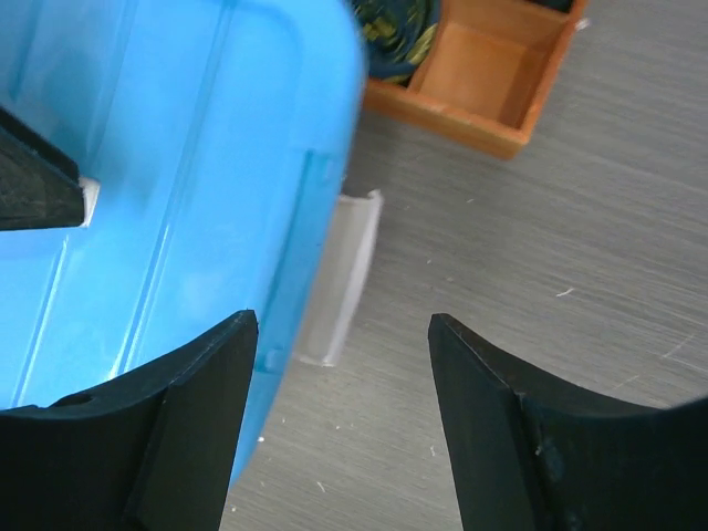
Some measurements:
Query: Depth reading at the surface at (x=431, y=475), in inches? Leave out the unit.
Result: 13.5
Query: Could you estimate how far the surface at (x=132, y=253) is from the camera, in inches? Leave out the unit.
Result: 7.1
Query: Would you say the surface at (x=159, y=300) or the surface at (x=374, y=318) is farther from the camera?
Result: surface at (x=374, y=318)
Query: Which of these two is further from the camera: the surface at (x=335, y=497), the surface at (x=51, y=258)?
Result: surface at (x=335, y=497)
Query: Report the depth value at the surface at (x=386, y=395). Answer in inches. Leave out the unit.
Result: 13.7
